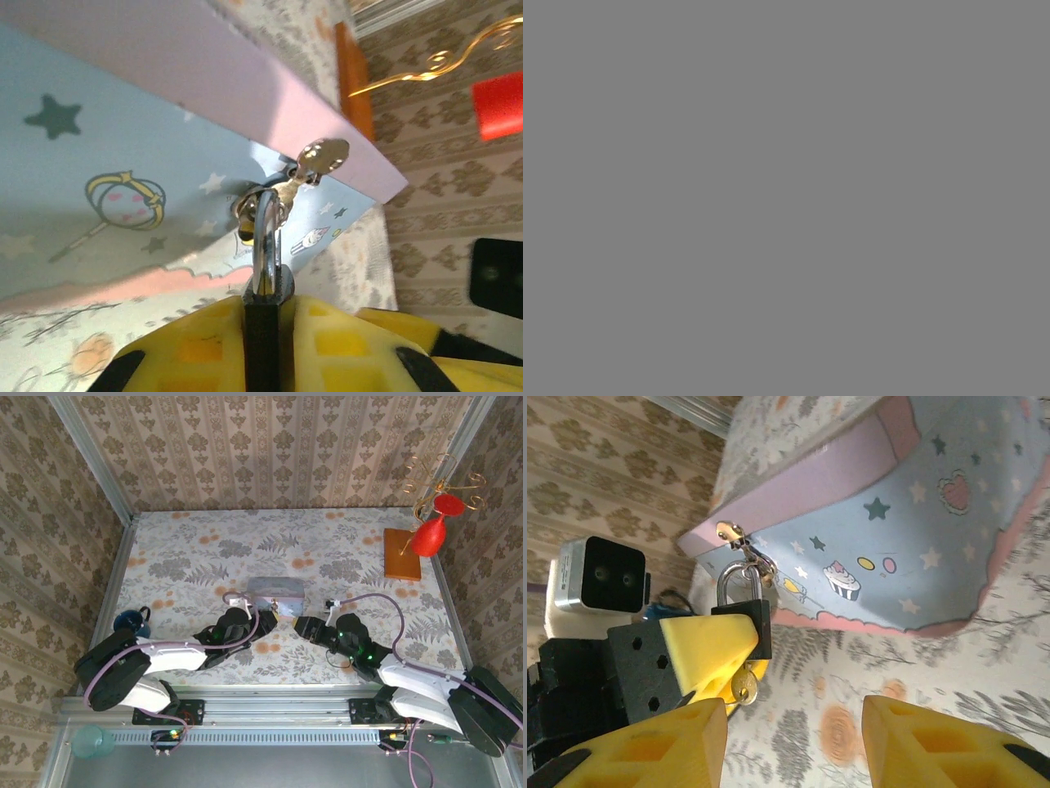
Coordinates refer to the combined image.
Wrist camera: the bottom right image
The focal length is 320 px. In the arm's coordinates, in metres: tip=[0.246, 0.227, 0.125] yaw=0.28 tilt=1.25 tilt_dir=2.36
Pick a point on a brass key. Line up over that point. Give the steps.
Brass key: pixel (742, 687)
Going straight down, the gripper lands at: (994, 732)
Offset right in the image ≈ -0.058 m
Offset up in the image ≈ 0.022 m
Image right, in the arm's axes = (cos(yaw), sin(yaw)) = (cos(0.28), sin(0.28)) = (0.961, 0.276)
Image up, in the arm's axes = (-sin(yaw), cos(yaw)) = (-0.276, 0.961)
Move = offset right × image right + offset up × image up = -0.058 × (0.961, 0.276) + 0.022 × (-0.276, 0.961) = (-0.062, 0.005) m
New position = tip + move = (0.246, 0.227) + (-0.062, 0.005) = (0.184, 0.232) m
Distance to move = √((-0.062)² + 0.005²) = 0.062 m
Lined up before the move (within 0.02 m)? 0.062 ≥ 0.02, so no
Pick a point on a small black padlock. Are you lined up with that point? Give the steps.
Small black padlock: pixel (763, 615)
Going straight down, the gripper lands at: (994, 732)
Offset right in the image ≈ -0.036 m
Offset up in the image ≈ 0.050 m
Image right, in the arm's axes = (cos(yaw), sin(yaw)) = (cos(0.28), sin(0.28)) = (0.961, 0.276)
Image up, in the arm's axes = (-sin(yaw), cos(yaw)) = (-0.276, 0.961)
Move = offset right × image right + offset up × image up = -0.036 × (0.961, 0.276) + 0.050 × (-0.276, 0.961) = (-0.048, 0.038) m
New position = tip + move = (0.246, 0.227) + (-0.048, 0.038) = (0.198, 0.265) m
Distance to move = √((-0.048)² + 0.038²) = 0.061 m
Lined up (within 0.02 m)? 0.061 ≥ 0.02, so no
